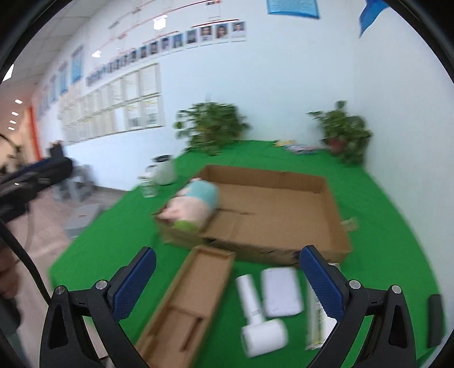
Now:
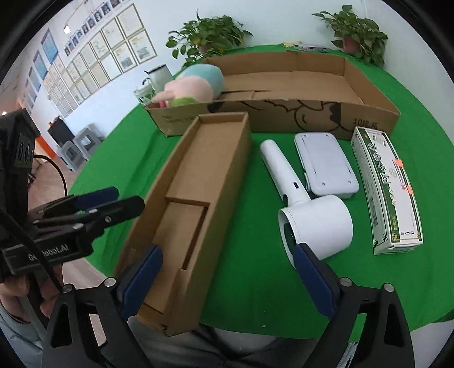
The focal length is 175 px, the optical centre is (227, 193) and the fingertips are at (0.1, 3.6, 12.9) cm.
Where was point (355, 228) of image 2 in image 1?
[292, 335]
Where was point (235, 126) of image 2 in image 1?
[223, 261]
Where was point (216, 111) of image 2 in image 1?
[211, 244]
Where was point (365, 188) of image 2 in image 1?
[306, 310]
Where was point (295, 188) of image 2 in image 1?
[254, 315]
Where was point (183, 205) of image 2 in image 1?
[181, 313]
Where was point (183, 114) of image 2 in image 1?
[184, 236]
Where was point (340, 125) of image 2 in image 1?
[300, 262]
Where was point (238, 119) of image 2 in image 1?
[226, 256]
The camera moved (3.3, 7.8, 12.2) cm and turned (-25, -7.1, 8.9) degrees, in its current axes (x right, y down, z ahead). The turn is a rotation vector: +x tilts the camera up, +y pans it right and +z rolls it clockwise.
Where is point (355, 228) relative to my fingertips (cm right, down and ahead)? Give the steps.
In image 1: (292, 335)
Lens distortion: too large to triangulate
Depth by eye ~ 15.9 cm
Right of the camera ~ 14.8 cm
Down from the camera ~ 4.0 cm
Offset = (right, down, depth) - fingertips = (14.8, 4.0, 15.9) - (0.1, 3.6, 12.9) = (14.7, 0.4, 3.0) cm
Would closing now pinch that exact spot? no
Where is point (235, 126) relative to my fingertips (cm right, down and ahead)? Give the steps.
In image 1: (223, 261)
Lens distortion: too large to triangulate
Depth by eye ~ 23.6 cm
Right of the camera ~ 1.1 cm
Down from the camera ~ -9.6 cm
Offset = (right, down, depth) - fingertips = (1.1, -9.6, 23.6) - (0.1, 3.6, 12.9) = (1.0, -13.2, 10.7) cm
Would closing now pinch that exact spot? no
